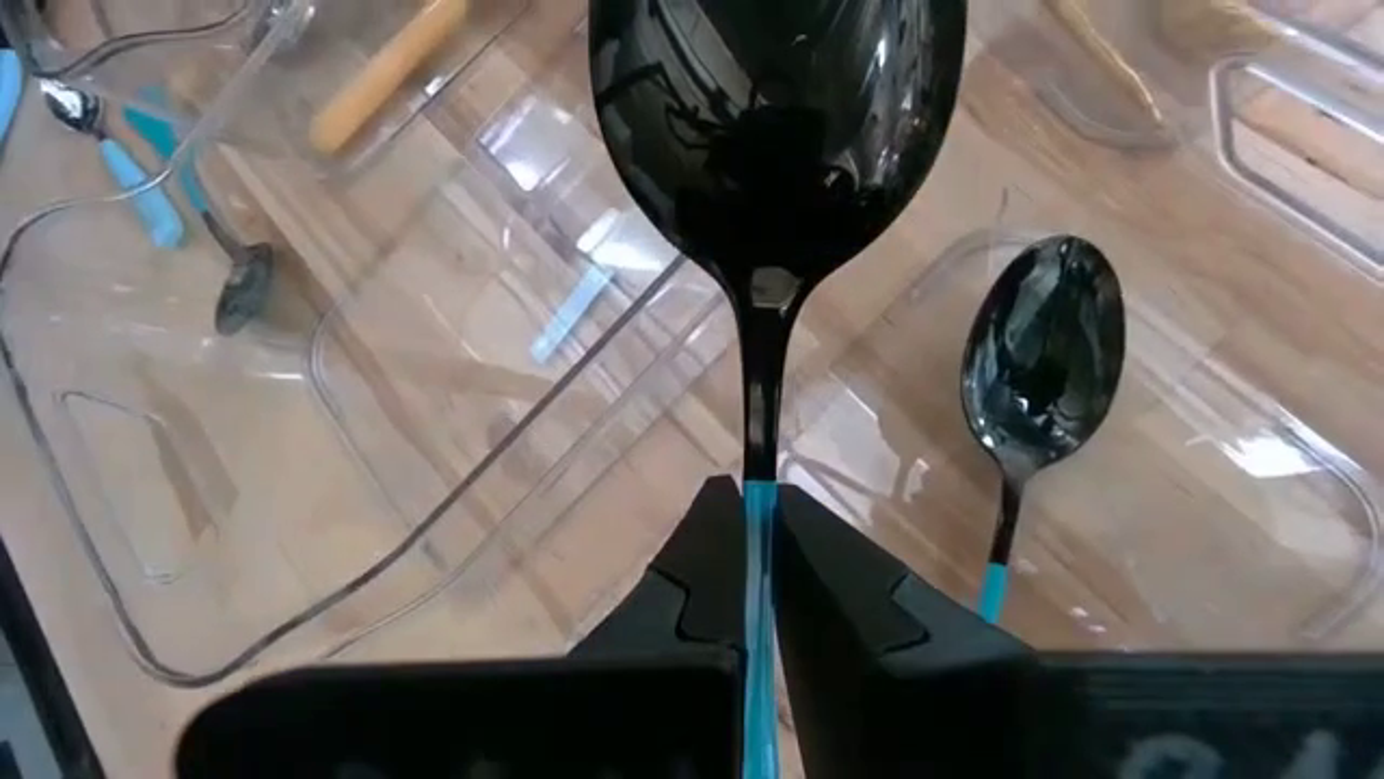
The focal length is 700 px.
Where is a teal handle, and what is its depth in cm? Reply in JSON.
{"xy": [156, 208], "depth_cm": 36.9}
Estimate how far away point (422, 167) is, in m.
0.31
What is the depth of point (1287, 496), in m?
0.19
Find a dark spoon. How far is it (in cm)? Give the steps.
Position in the image: (1045, 347)
Edges: (962, 400), (1079, 447)
Apparent size = √((1079 − 962)² + (447 − 400)²) = 126 px
True size ≈ 3.5 cm
Distance from the camera = focal length × true size ÷ apparent size = 700 × 3.5 ÷ 126 = 19.4 cm
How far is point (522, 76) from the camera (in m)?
0.30
